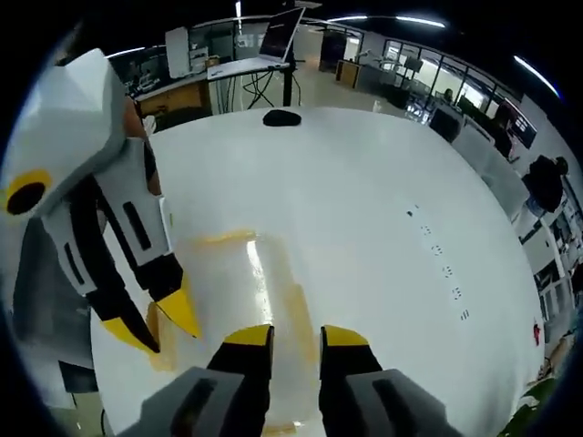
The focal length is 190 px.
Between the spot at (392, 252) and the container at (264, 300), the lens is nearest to the container at (264, 300).
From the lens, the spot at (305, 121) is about 47.3 cm away.
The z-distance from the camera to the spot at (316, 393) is 15.4 cm.
